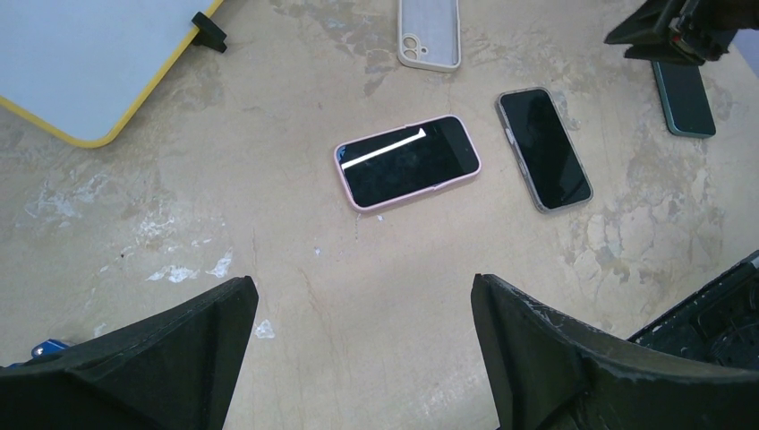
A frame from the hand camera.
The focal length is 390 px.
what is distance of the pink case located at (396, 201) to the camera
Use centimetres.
Looks like 38.8 cm.

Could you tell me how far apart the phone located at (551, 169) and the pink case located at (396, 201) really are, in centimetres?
Best guess: 18.9 cm.

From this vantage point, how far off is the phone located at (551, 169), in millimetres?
Maybe 438 mm.

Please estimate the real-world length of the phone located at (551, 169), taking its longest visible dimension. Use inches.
I'd put the phone located at (551, 169) at 5.8 in.

